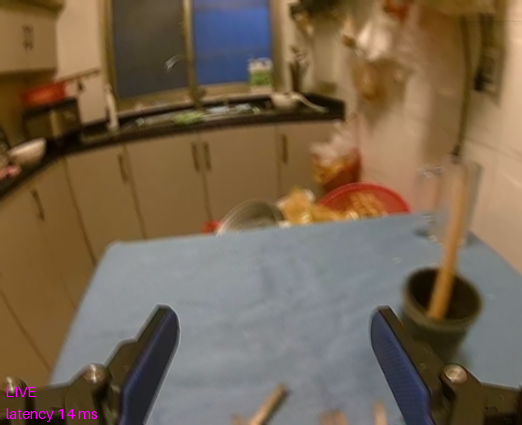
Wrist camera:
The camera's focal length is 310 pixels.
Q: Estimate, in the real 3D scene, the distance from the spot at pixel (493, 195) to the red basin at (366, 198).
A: Best guess: 45.4 centimeters.
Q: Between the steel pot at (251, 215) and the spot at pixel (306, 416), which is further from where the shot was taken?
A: The steel pot at (251, 215) is deeper.
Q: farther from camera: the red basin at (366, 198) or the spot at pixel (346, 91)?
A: I'd go with the spot at pixel (346, 91).
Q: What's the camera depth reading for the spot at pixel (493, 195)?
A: Looks like 56.1 centimeters.
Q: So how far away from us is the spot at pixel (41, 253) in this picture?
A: 106.5 centimeters.
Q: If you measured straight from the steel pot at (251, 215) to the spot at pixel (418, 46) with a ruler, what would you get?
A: The distance is about 66.7 centimeters.
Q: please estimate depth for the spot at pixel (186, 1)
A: The camera is 160.4 centimeters from the spot at pixel (186, 1).
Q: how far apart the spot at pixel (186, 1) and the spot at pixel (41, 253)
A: Approximately 166.2 centimeters.
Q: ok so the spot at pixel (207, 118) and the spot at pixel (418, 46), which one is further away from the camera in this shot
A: I'd go with the spot at pixel (207, 118).
